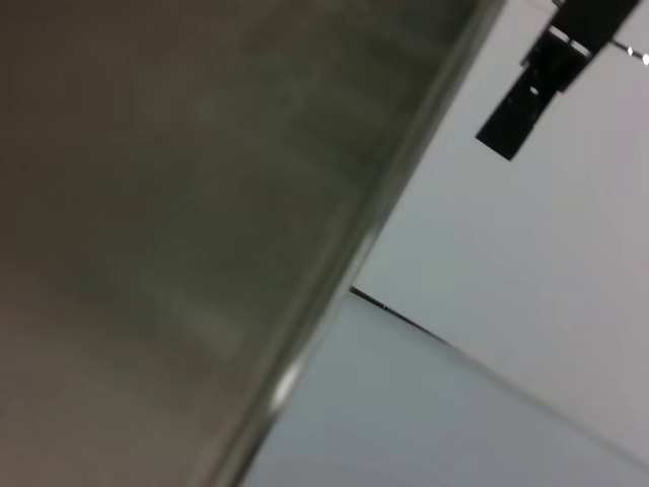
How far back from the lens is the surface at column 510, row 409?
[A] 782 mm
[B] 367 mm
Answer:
A
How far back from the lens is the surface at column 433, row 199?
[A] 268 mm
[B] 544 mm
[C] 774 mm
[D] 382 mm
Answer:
C
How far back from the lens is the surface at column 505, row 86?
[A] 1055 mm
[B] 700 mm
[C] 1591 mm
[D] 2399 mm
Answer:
B
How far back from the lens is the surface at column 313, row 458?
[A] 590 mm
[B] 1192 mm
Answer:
A
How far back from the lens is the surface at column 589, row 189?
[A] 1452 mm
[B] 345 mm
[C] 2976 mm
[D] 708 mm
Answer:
D
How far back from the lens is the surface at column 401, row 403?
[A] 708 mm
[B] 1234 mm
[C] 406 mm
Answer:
A
